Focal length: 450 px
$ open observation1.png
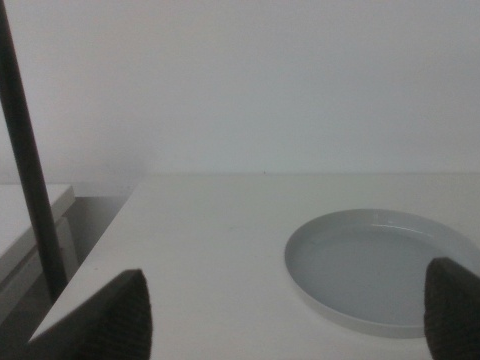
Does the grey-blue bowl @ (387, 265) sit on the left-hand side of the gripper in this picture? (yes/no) No
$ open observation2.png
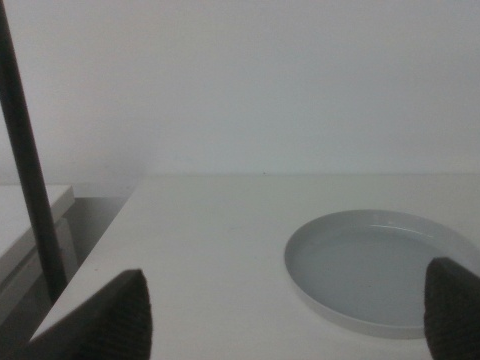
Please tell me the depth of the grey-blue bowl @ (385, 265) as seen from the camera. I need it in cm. The camera is 43.0 centimeters from the grey-blue bowl @ (385, 265).
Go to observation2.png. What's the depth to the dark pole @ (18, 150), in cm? The camera is 39.0 centimeters from the dark pole @ (18, 150).
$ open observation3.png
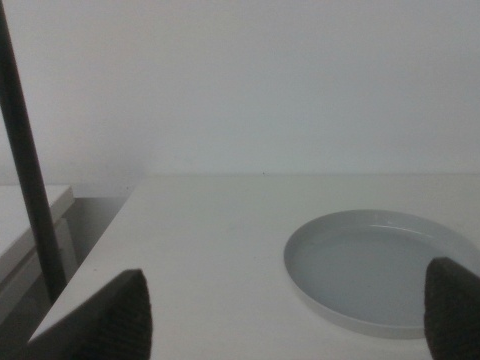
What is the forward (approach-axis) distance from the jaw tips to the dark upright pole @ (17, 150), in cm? 27.5 centimeters from the fingertips.
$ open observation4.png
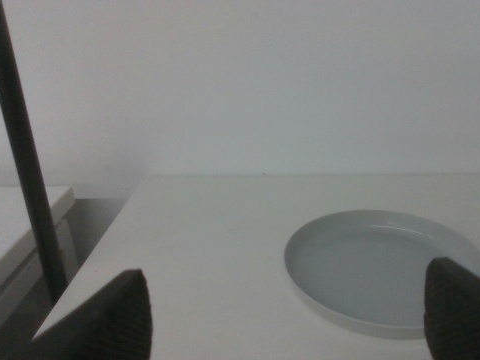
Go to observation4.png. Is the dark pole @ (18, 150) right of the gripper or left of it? The answer is left.
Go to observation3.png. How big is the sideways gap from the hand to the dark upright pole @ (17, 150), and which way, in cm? 22.6 centimeters left.
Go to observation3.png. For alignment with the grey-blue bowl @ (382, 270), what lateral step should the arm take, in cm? 9.4 centimeters right, roughly.
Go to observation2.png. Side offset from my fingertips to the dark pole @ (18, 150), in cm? About 22.5 centimeters left.
